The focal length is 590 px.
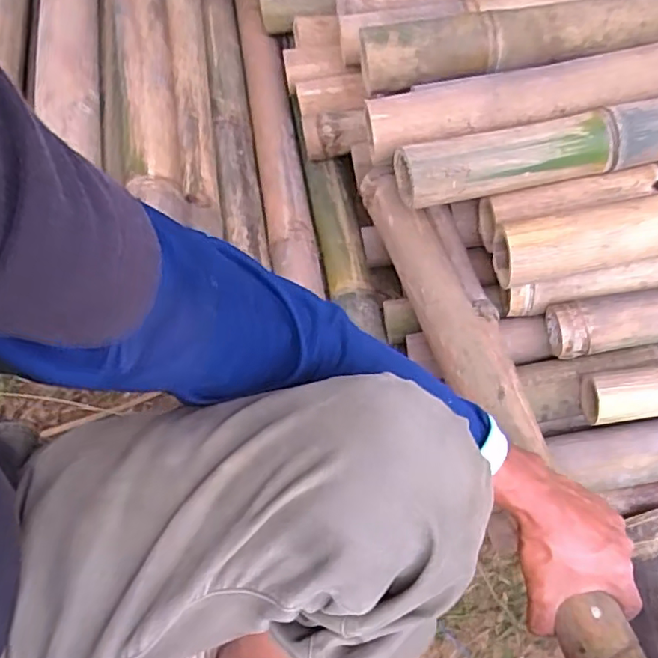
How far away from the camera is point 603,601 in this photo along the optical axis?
43.8 cm

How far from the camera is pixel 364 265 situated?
80.9cm

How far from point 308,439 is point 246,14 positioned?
916 mm

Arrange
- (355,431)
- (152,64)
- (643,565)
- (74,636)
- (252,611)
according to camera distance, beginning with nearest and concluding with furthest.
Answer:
(355,431)
(252,611)
(74,636)
(643,565)
(152,64)

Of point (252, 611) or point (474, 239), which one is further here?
point (474, 239)

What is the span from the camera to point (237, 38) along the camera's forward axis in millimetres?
1029

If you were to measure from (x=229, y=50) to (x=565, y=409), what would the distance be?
78.1 centimetres

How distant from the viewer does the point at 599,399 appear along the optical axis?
572mm

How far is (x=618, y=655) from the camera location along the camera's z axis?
1.365 ft

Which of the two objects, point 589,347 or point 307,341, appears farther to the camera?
point 589,347

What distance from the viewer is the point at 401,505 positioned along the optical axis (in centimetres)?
25.6

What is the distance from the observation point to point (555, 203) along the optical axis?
2.097ft

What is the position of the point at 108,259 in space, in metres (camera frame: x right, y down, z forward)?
(-0.078, -0.024, 0.232)

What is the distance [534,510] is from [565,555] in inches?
2.06

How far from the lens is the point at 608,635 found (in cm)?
42.3

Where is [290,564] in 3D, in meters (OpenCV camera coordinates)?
(-0.018, 0.113, 0.278)

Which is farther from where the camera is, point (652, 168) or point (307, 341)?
point (652, 168)

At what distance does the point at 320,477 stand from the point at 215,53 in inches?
35.86

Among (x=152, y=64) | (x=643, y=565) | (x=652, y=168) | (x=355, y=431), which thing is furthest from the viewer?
(x=152, y=64)

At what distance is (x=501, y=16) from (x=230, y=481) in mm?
656

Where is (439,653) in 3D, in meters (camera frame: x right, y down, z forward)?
(0.121, 0.358, 0.608)

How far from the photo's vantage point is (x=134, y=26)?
2.843 feet

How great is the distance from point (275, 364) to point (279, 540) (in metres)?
0.090
